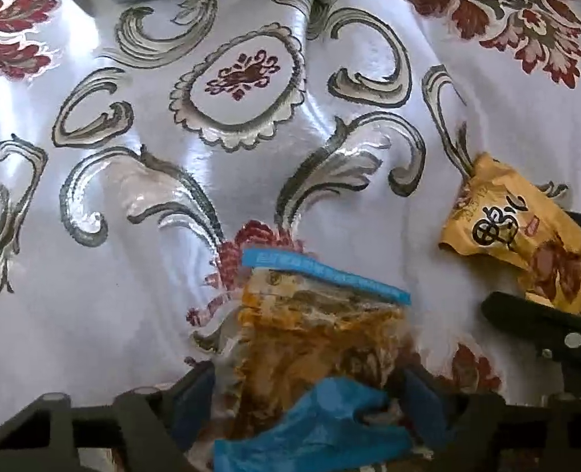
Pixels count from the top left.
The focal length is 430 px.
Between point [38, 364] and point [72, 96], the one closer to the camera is point [38, 364].
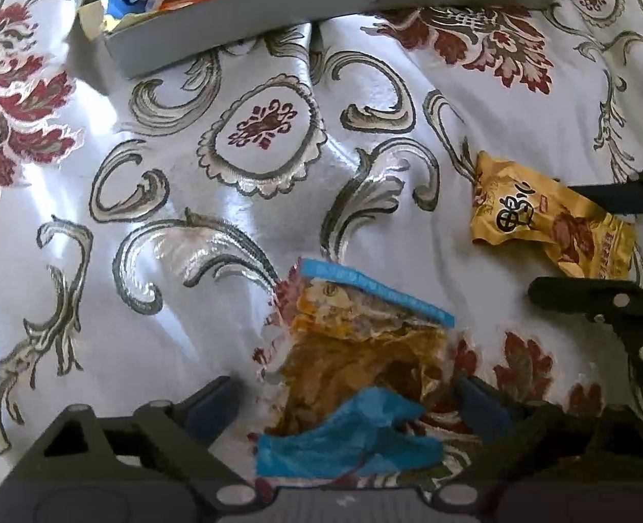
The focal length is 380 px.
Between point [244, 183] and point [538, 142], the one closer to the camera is point [244, 183].
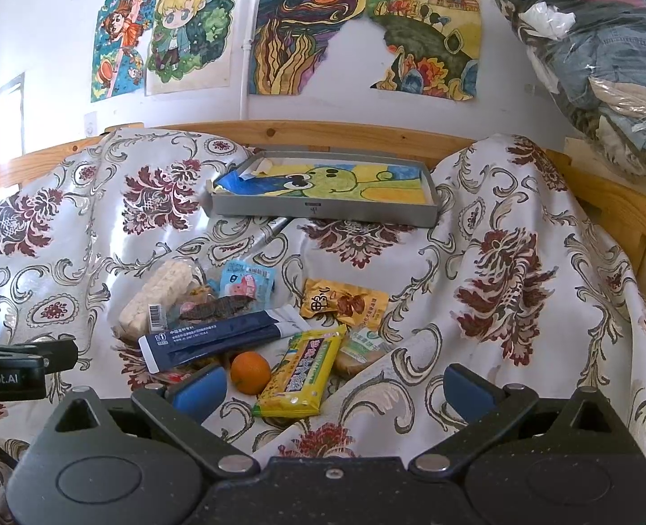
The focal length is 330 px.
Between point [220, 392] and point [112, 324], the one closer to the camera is point [220, 392].
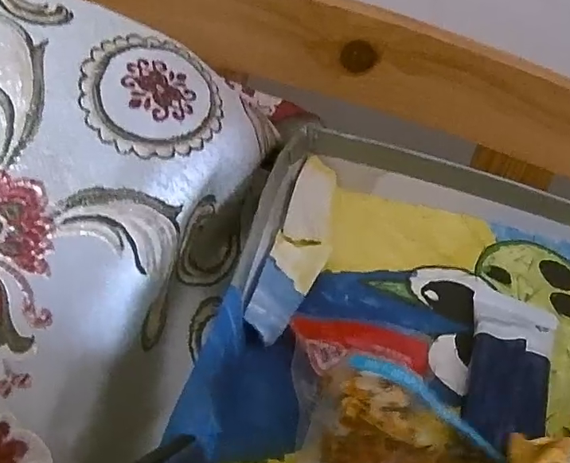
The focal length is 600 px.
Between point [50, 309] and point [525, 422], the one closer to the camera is point [50, 309].
